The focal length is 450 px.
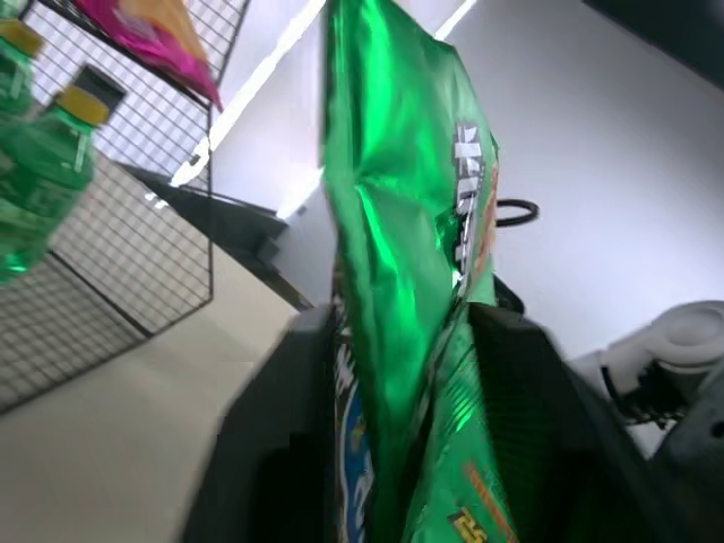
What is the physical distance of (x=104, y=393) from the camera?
32.4 cm

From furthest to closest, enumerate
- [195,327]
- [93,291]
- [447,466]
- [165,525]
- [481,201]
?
[195,327], [93,291], [165,525], [481,201], [447,466]

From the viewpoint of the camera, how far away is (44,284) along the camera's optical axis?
14.72 inches

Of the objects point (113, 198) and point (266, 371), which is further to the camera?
point (113, 198)

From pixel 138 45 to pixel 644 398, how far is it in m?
0.443

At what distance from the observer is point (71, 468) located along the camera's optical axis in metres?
0.258

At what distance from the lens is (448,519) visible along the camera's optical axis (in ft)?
0.305

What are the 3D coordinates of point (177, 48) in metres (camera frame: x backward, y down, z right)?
(-0.293, -0.151, -0.121)

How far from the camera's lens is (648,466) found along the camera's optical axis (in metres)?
0.074

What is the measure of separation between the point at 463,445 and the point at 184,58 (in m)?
0.312

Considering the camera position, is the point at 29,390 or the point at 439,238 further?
the point at 29,390

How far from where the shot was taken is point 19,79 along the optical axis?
0.347 metres

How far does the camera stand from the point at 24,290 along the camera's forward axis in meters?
0.351

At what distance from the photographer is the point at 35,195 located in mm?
306

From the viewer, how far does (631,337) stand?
0.387m

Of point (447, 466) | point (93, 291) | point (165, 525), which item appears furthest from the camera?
point (93, 291)

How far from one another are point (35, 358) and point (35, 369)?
0.012 metres

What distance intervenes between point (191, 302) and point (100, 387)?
0.717 feet

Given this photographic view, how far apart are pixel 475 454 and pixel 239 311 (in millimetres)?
556

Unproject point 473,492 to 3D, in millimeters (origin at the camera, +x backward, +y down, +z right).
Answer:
(-96, 47, 25)

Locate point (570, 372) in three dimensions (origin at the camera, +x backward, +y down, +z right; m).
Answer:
(-0.080, 0.018, 0.038)

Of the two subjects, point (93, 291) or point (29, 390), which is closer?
point (29, 390)

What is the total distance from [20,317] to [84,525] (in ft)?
0.559
